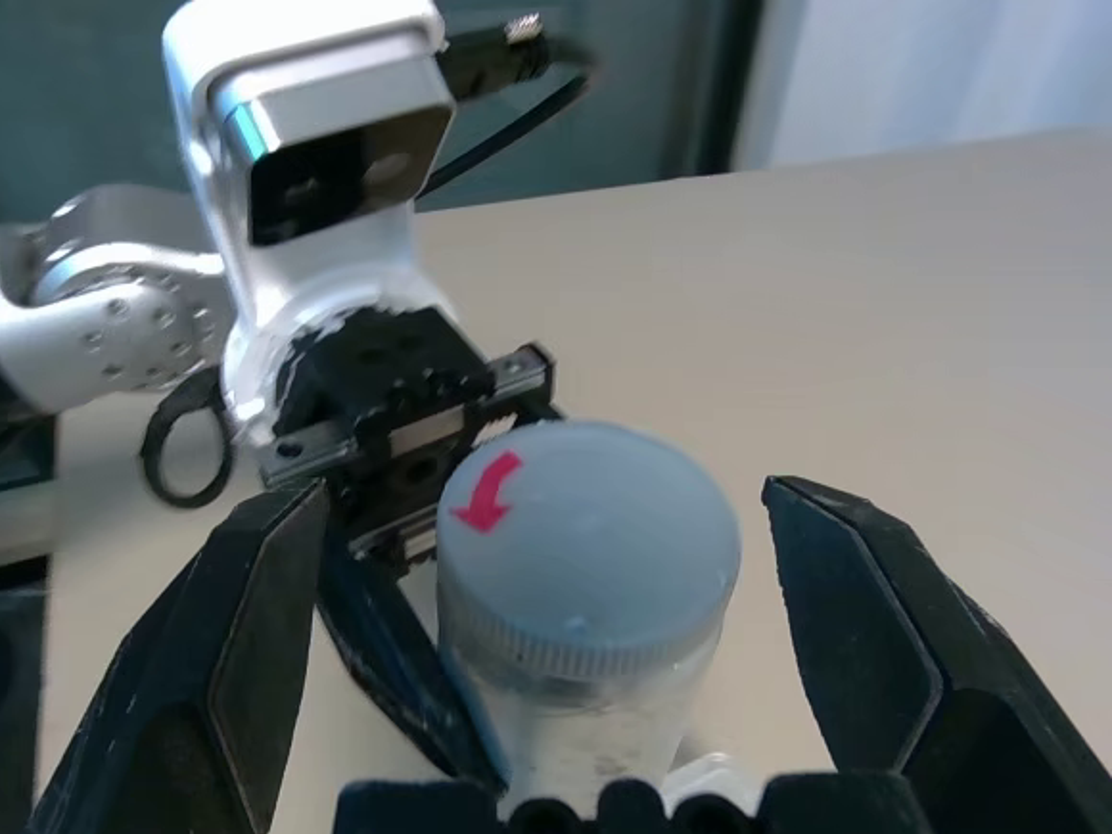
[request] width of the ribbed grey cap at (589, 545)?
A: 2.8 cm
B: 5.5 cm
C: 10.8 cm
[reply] B
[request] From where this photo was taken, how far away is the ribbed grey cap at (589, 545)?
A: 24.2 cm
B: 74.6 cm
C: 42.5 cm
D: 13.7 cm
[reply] D
